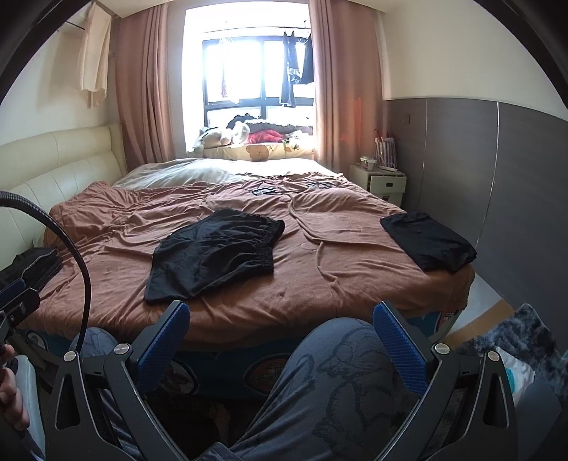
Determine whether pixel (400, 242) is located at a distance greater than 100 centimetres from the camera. No
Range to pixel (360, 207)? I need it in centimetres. Its depth is about 87.3 centimetres.
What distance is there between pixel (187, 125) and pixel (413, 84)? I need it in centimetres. ~215.3 centimetres
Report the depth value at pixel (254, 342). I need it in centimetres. 41.6 centimetres or so.
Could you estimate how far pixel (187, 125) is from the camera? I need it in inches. That's 73.4 inches.
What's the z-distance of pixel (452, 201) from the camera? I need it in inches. It's roughly 48.7 inches from the lens.
